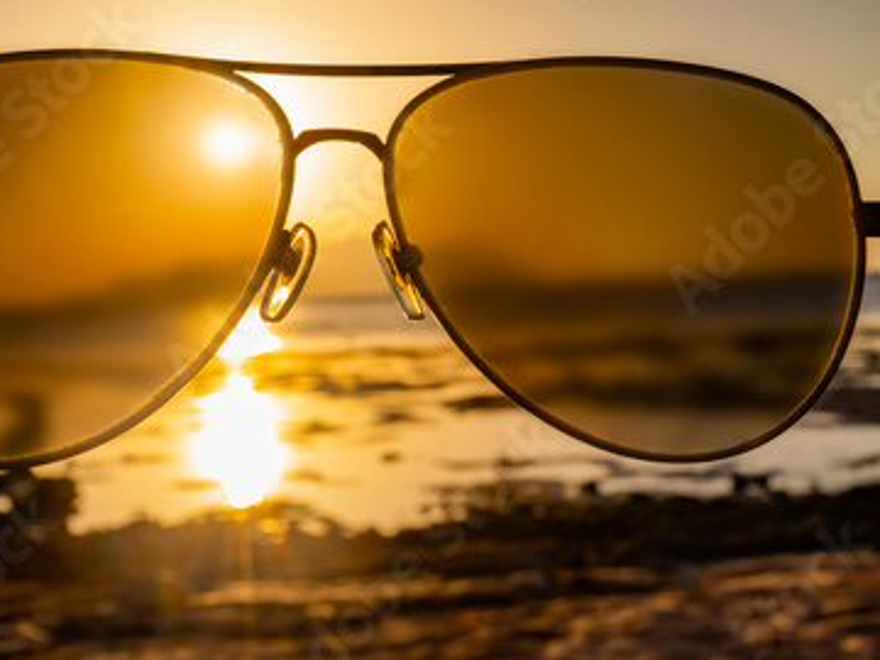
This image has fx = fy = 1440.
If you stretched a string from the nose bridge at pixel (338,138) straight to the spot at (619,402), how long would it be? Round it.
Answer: 2 inches
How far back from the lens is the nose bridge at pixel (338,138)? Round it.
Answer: 7 inches
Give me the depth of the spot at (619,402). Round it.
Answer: 7 inches
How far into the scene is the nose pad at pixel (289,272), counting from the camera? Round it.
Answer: 7 inches
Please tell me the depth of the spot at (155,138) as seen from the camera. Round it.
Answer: 7 inches
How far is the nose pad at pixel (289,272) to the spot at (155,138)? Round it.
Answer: 1 inch
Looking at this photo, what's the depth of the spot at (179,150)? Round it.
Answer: 7 inches
